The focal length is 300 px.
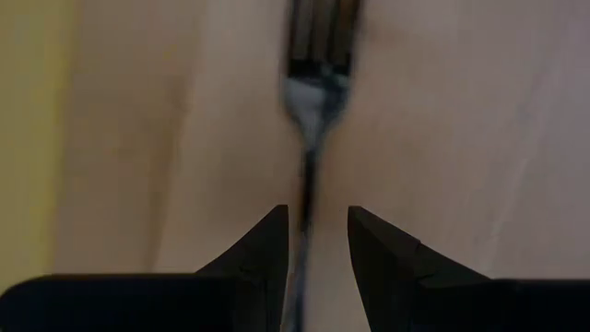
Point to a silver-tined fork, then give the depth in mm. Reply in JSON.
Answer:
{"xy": [312, 97], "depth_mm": 115}

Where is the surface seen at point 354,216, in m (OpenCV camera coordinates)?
(0.018, 0.015, 0.095)

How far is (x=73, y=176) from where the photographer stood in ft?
0.373

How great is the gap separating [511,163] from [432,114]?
43mm

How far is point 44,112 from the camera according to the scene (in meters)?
0.109

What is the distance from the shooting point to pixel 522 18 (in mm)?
118

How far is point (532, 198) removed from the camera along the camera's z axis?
5.25 inches

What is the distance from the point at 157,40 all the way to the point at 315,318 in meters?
0.132

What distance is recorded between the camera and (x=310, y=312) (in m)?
0.133

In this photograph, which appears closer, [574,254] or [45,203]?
[45,203]

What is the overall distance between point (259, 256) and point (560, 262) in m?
0.156

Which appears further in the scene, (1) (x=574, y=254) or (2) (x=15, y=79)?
(1) (x=574, y=254)

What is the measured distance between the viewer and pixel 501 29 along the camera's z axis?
118mm

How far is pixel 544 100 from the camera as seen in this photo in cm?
12.5

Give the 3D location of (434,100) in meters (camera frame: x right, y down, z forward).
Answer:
(0.056, -0.028, 0.121)

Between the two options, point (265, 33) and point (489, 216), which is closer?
point (265, 33)

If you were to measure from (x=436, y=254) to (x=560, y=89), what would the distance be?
111 mm

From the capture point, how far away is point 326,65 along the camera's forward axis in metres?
0.112
